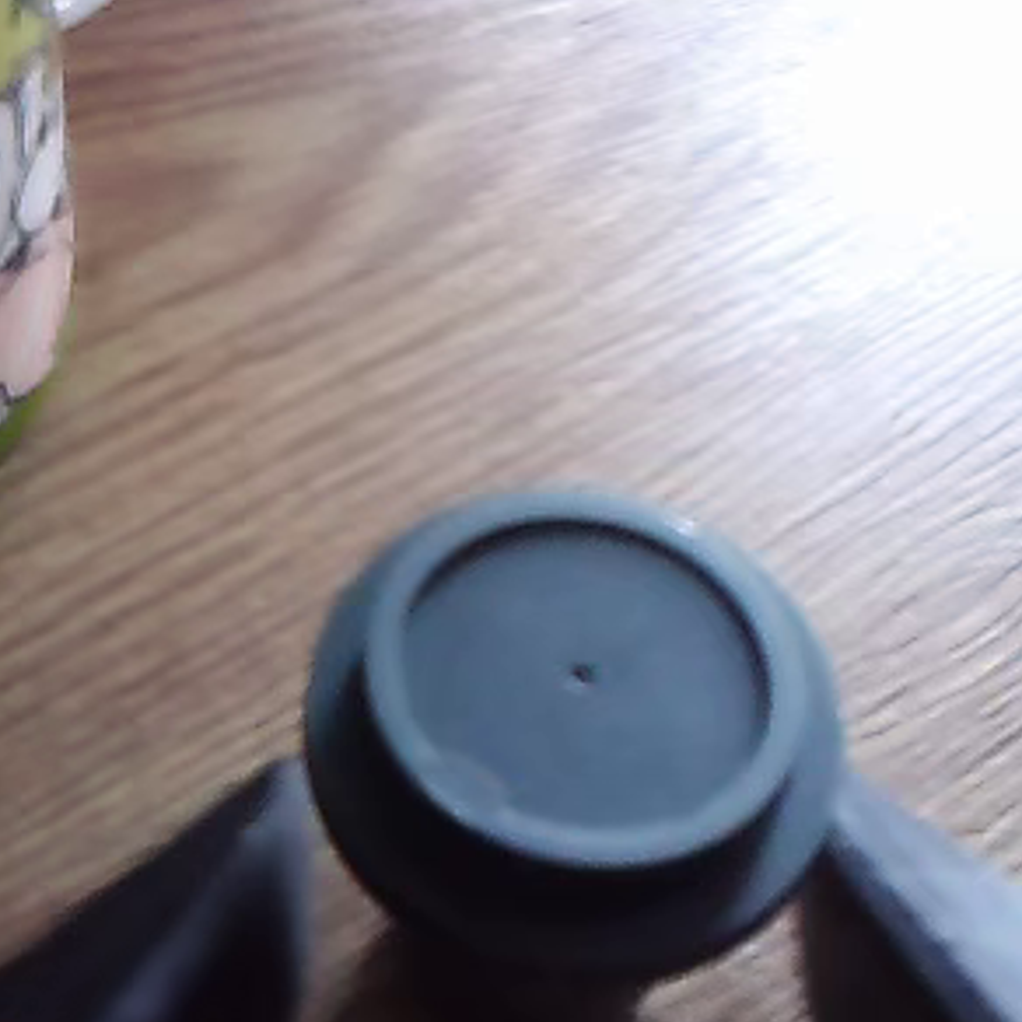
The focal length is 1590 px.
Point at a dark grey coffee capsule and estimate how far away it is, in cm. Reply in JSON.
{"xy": [575, 726], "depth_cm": 10.1}
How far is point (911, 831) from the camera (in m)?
0.112
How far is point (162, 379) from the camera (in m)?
0.172
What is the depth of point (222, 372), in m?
0.173
